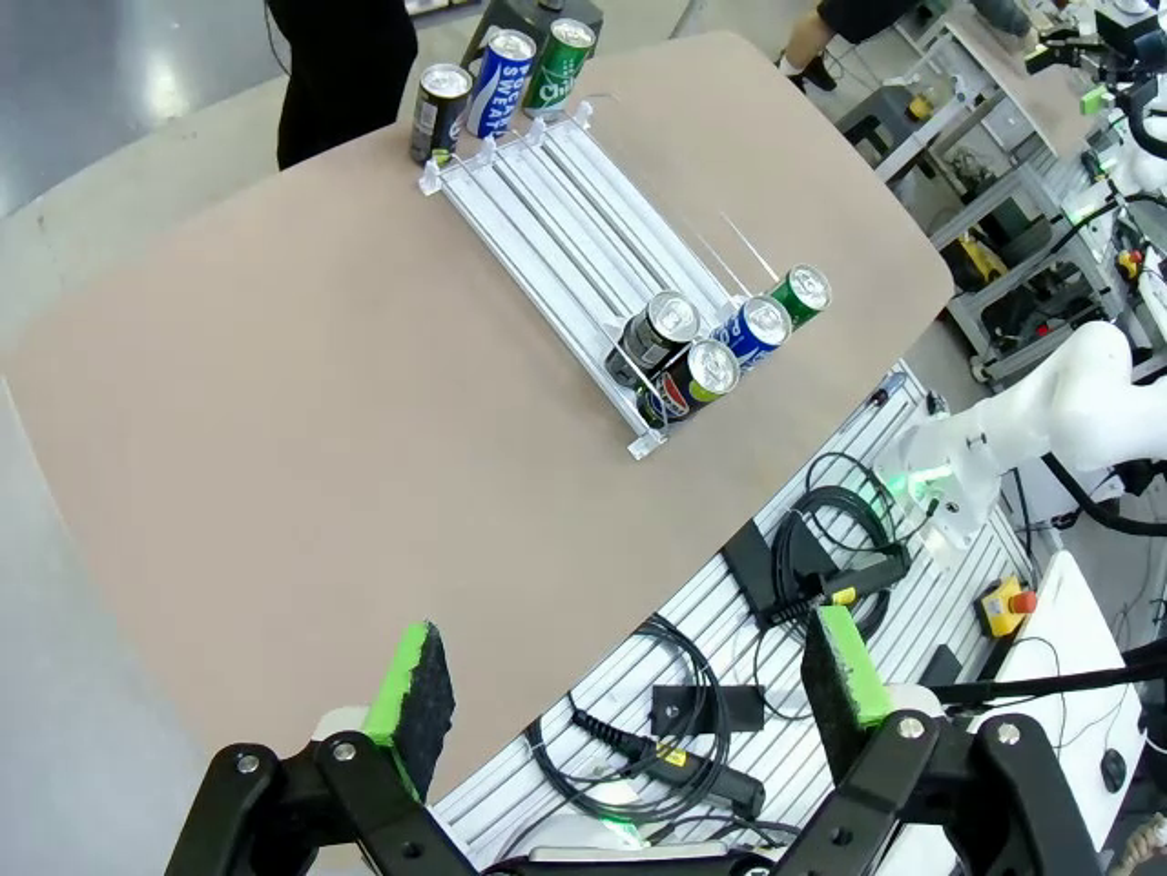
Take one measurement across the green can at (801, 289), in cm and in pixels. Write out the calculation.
True size: about 4.8 cm
Endpoints: (789, 272), (818, 313)
Apparent size = sqrt((818 - 789)^2 + (313 - 272)^2) = 50 px
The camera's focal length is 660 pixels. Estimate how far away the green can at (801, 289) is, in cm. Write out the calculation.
Distance from the camera = focal length * true size / apparent size = 660 * 4.8 / 50 = 63.4 cm
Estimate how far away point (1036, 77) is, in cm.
168.2
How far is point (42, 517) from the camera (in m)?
1.13
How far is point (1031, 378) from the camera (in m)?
0.76
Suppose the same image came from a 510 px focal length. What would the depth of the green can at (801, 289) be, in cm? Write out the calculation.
Distance from the camera = focal length * true size / apparent size = 510 * 4.8 / 50 = 49.0 cm
